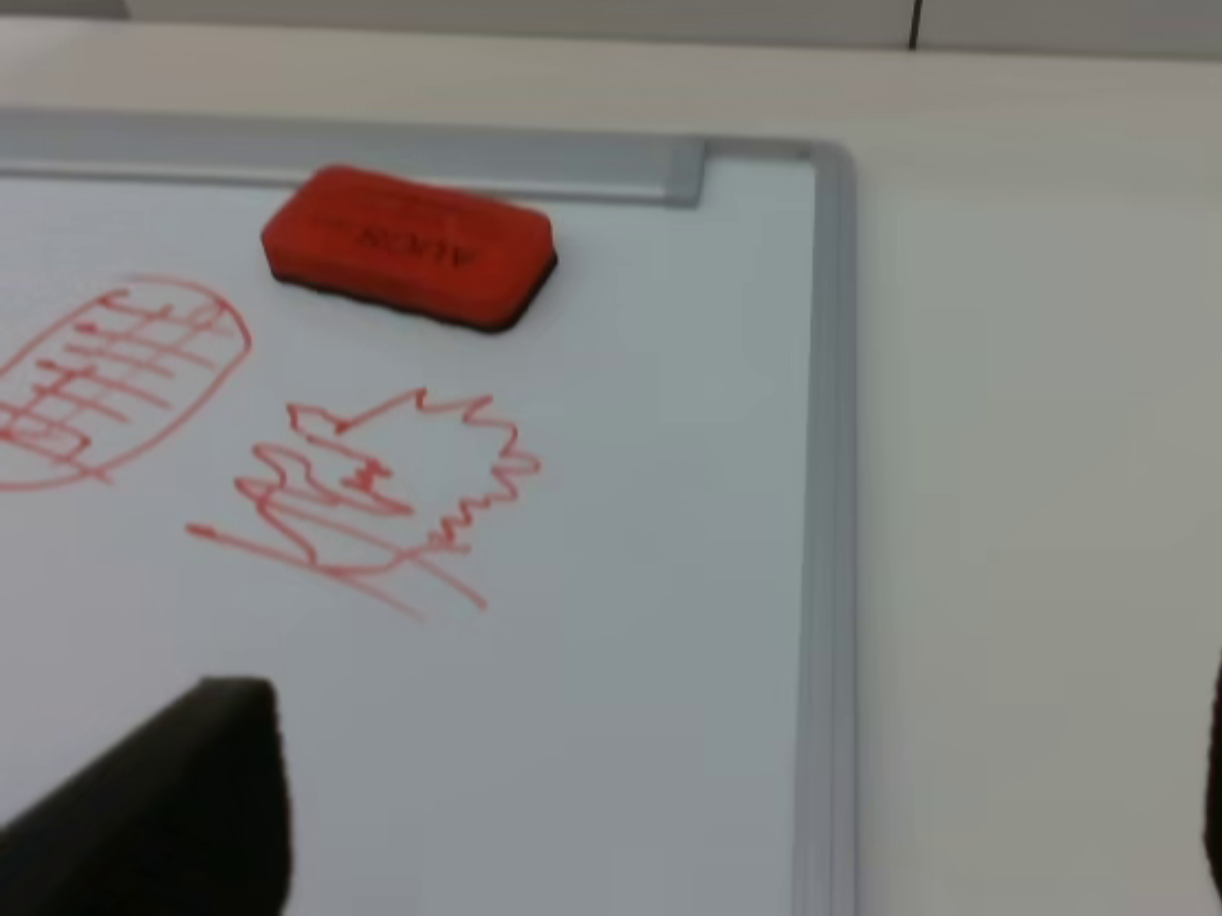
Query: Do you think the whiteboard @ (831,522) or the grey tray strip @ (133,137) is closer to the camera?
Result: the whiteboard
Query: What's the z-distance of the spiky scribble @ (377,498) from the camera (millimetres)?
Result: 452 millimetres
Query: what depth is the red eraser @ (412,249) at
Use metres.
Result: 0.509 metres
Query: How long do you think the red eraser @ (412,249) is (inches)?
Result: 4.3 inches
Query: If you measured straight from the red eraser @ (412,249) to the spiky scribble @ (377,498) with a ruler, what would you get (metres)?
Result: 0.107 metres
